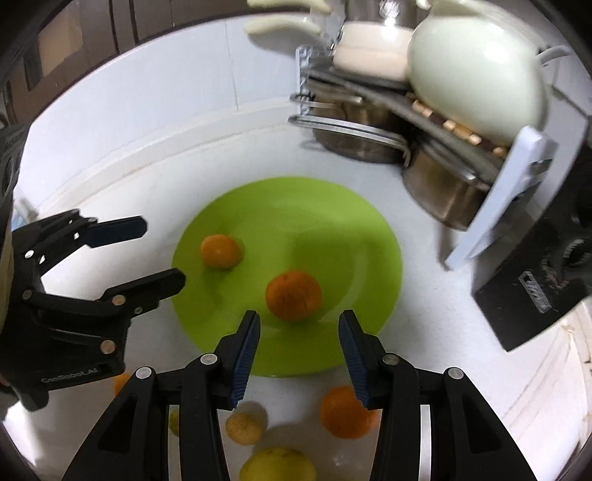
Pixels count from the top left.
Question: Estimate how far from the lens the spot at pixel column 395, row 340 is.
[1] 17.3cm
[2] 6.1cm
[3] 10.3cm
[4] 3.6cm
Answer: 1

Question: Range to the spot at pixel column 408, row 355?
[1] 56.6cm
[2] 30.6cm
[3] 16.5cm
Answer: 3

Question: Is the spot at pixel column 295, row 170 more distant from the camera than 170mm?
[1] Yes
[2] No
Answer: 1

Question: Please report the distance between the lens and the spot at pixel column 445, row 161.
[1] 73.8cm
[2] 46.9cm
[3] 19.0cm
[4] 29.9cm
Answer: 3

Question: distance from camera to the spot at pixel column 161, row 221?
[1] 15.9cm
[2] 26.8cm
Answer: 2

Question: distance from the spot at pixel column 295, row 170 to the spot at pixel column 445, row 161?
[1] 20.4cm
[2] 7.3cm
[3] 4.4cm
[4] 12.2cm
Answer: 1

